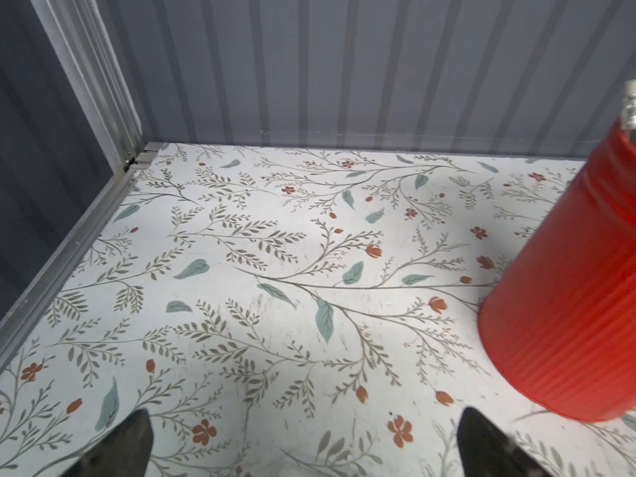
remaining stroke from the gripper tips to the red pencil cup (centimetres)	6
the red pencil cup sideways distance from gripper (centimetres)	right 15
